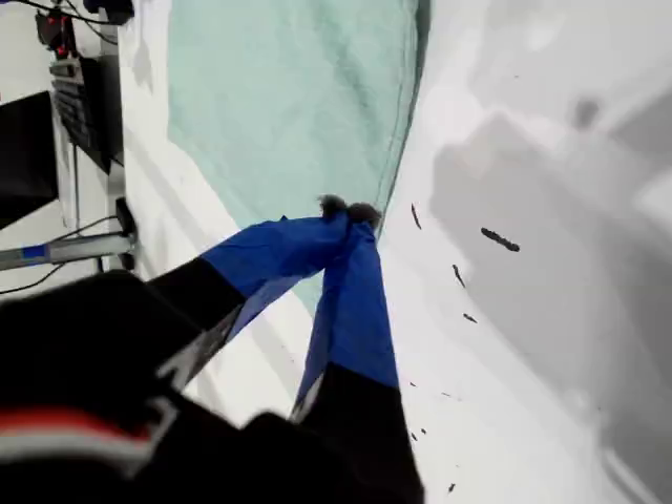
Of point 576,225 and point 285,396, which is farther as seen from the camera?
point 285,396

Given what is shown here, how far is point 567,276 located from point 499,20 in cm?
8.7

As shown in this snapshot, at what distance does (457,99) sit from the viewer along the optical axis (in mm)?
192

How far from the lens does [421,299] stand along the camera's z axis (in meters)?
0.230

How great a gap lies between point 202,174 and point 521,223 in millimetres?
300

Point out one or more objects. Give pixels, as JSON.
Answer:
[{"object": "t-shirt", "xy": [282, 106]}]

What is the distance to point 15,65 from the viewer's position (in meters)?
1.152

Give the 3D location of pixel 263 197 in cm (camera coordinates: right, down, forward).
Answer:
(-4.6, -3.6, 33.6)

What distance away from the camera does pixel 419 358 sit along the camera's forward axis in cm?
23.8

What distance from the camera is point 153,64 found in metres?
0.475

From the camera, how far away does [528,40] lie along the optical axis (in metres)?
0.164

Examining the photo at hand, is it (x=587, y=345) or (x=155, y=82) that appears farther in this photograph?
(x=155, y=82)

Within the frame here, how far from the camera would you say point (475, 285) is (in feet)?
0.666

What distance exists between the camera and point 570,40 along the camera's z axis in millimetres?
153

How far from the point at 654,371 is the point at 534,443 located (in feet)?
0.190

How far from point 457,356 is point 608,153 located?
10.3 centimetres

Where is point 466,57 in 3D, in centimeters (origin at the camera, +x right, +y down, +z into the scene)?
(4.8, -7.0, 18.5)

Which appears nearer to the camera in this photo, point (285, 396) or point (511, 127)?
point (511, 127)
